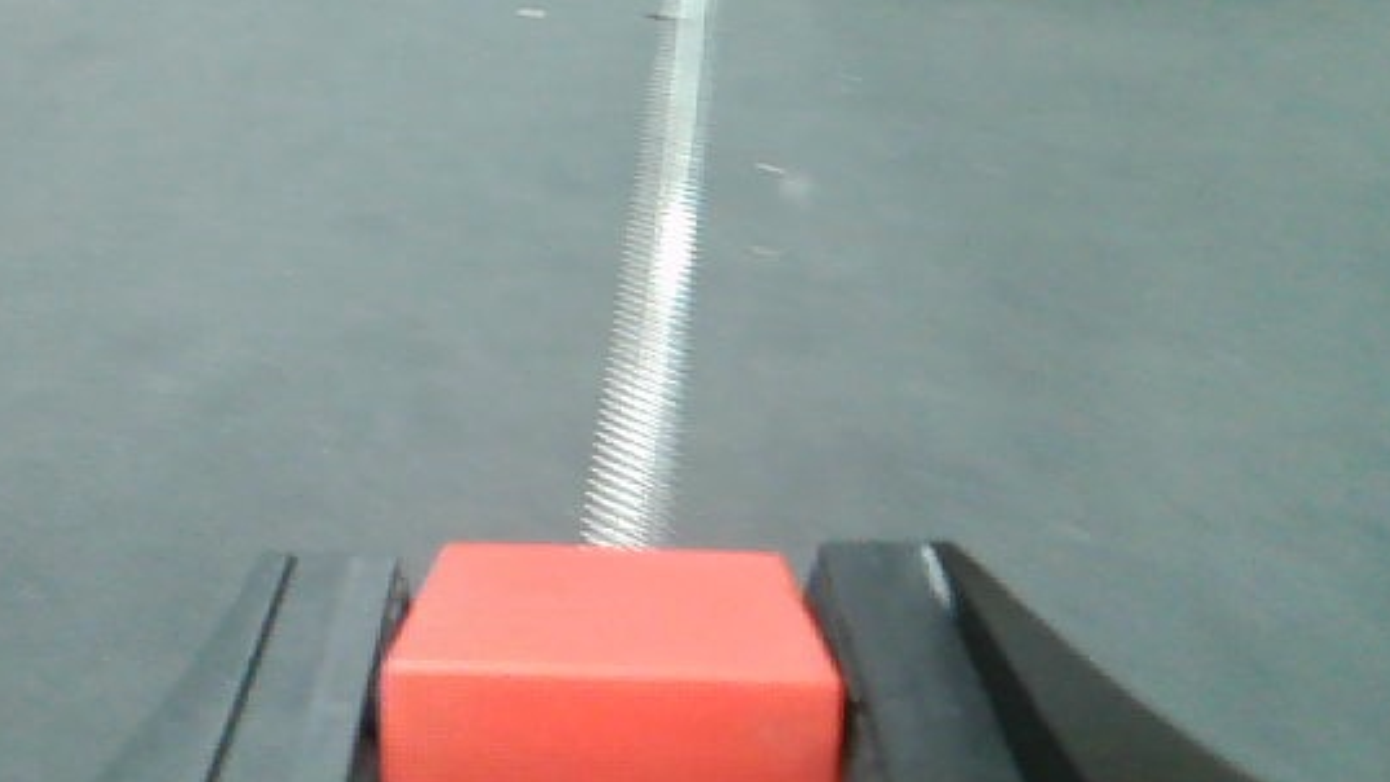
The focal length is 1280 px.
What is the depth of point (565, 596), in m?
0.103
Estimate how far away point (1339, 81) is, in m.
0.777
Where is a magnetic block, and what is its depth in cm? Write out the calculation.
Location: (612, 723)
Opposite edges: (381, 747), (839, 747)
Apparent size = 839 - 381 = 458 px
Actual size ~ 3.2 cm
Depth = focal length * actual size / apparent size = 1280 * 3.2 / 458 = 8.9 cm
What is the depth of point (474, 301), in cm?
61.7
